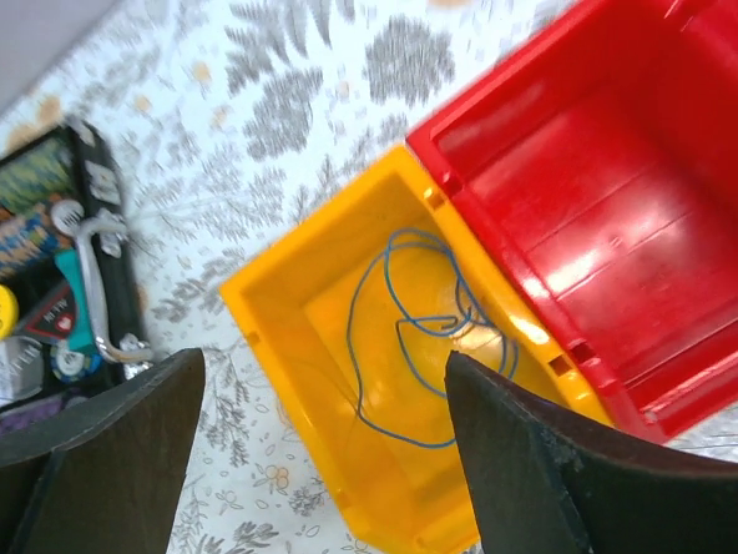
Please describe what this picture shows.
Two dark gripper fingers reach over a yellow plastic bin holding a thin blue cord, with a red bin beside it and a dark case of colourful items on a leaf-patterned surface.
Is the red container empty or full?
It looks empty
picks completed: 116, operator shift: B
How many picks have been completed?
116 picks
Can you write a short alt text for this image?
A gripper above a yellow bin with a loose blue string inside.
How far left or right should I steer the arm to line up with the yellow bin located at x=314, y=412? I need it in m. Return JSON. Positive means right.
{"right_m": -0.006}
